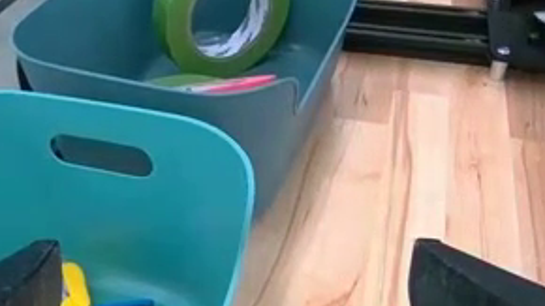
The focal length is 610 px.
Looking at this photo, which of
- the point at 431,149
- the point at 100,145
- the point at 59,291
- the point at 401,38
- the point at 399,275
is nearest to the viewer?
the point at 59,291

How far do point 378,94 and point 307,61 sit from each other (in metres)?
0.068

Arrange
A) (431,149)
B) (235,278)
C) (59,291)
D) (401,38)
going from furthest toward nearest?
(401,38), (431,149), (235,278), (59,291)

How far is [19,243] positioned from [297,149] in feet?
0.645

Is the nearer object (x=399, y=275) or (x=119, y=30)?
(x=399, y=275)

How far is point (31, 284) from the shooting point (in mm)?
84

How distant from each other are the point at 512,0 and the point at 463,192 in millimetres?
129

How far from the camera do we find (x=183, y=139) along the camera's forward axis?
29.4 centimetres

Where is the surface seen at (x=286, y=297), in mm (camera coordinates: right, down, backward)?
(7, 84, -359)

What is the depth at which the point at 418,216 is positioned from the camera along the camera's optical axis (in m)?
0.416

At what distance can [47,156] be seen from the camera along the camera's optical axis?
32.2 cm

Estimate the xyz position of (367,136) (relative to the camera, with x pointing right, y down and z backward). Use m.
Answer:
(0.070, -0.013, -0.482)

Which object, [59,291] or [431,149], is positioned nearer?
[59,291]

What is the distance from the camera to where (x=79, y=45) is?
432mm

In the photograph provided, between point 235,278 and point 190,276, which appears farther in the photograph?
point 190,276

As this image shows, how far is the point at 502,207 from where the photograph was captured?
0.427m

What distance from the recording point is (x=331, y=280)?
14.61 inches

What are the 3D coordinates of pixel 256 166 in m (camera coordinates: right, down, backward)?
(-0.011, 0.008, -0.363)

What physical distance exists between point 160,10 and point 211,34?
9.7cm

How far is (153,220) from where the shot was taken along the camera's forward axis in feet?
1.075

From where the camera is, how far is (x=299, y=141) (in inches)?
16.86

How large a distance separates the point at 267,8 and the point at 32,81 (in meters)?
0.239

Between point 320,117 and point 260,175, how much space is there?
0.140m
